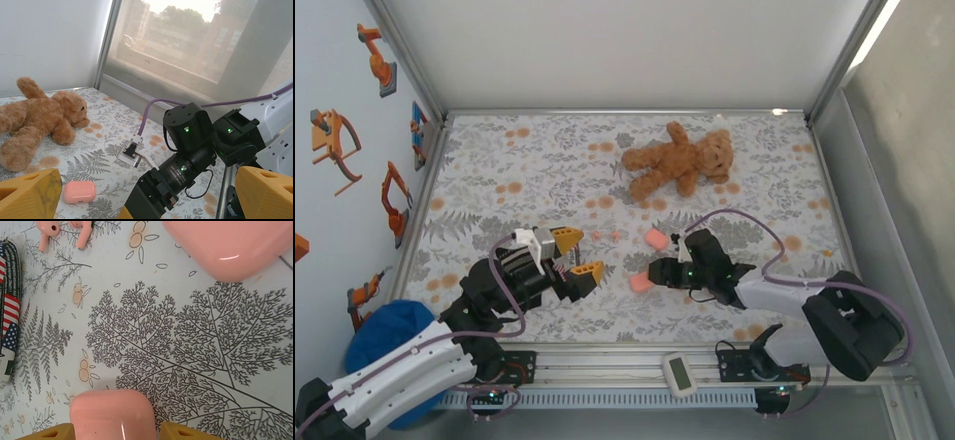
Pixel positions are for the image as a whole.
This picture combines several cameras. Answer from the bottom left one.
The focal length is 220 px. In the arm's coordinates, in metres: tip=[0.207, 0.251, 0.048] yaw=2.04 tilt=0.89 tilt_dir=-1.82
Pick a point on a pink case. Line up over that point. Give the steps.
Pink case: pixel (112, 435)
Spot straight below the gripper: (142, 426)
Error right in the picture ≈ -0.015 m
Error up in the picture ≈ -0.006 m
Picture right, in the arm's axes = (cos(yaw), sin(yaw)) = (cos(2.04), sin(2.04)) = (-0.452, 0.892)
Picture up, in the arm's axes = (-sin(yaw), cos(yaw)) = (-0.892, -0.452)
Move = error right * picture right + error up * picture up = -0.015 * (-0.452, 0.892) + (-0.006) * (-0.892, -0.452) = (0.012, -0.011) m
Target = tip + move = (0.207, 0.251) + (0.012, -0.011) = (0.219, 0.240) m
Distance to move = sqrt(0.012^2 + (-0.011)^2) = 0.016 m
Already lined up (within 0.02 m)? 0.016 < 0.02, so yes
